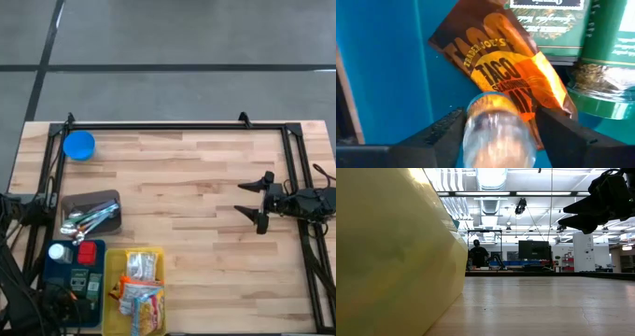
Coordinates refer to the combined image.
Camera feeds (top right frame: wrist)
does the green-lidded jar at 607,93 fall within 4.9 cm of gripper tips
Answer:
no
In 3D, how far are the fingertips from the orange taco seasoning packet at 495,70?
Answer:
Distance is 3.0 cm.
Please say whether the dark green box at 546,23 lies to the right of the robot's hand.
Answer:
yes
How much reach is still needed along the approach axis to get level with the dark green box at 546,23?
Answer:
About 0.7 cm.
